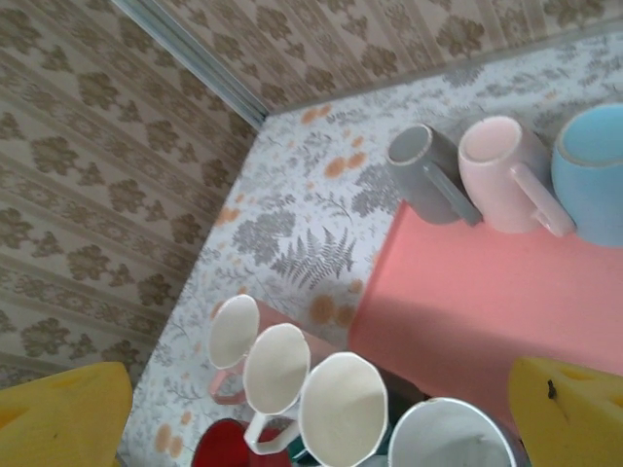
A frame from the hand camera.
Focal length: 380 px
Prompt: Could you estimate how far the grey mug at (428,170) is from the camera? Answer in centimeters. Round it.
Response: 37 cm

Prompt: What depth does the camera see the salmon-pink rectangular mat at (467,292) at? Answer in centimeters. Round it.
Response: 38 cm

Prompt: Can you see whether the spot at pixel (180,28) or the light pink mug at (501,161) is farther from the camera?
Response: the spot at pixel (180,28)

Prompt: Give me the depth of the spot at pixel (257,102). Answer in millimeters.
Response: 878 mm

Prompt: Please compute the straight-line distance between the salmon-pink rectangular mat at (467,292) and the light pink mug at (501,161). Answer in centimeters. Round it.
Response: 14 cm

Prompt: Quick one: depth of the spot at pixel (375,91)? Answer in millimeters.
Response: 643 mm

